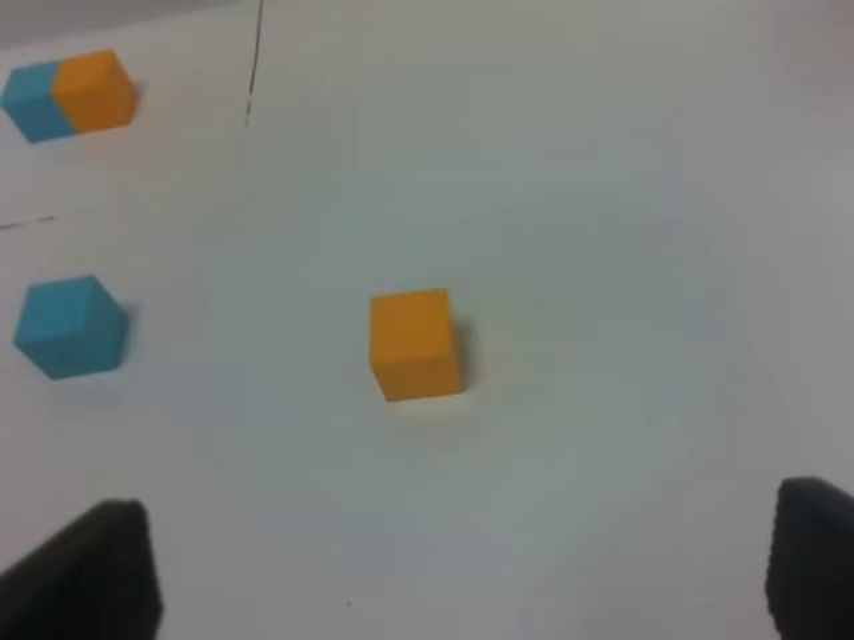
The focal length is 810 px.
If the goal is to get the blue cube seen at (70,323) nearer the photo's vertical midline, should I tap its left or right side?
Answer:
left
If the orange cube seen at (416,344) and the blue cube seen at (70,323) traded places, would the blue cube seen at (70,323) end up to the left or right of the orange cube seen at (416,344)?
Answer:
right
